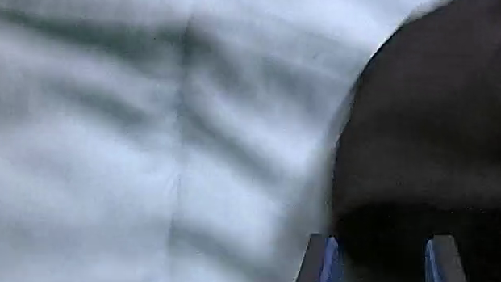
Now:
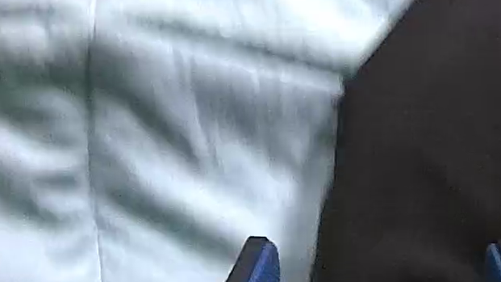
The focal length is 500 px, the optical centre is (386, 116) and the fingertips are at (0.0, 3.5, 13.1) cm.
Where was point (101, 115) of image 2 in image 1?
[191, 69]
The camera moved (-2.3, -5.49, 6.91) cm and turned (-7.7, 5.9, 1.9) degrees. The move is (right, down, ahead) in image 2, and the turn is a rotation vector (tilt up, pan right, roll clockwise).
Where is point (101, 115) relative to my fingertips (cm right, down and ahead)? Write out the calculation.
In image 1: (191, 69)
Lens distortion: significant, but it mostly cancels in the depth
Without the rotation = (191, 69) rotated by (7.7, -5.9, -1.9) degrees = (121, 4)
Disparity in y = 4 - 115 = -111 px
Pixels from centre = 4 - 116 = -112 px
Depth = (focal length * move down - pixels from centre * move ahead) / disparity = (500 * (-5.49) - (-112) * 6.91) / (-111) = (-2745 - (-773.92)) / (-111) = -1971.08 / (-111) = 17.8 cm
Right of the camera ≈ -11.5 cm
Down from the camera ≈ 0.0 cm
Offset = (right, down, depth) - fingertips = (-11.5, 0.0, 17.8) - (0.0, 3.5, 13.1) = (-11.5, -3.5, 4.7) cm
Would closing now pinch that exact spot? no
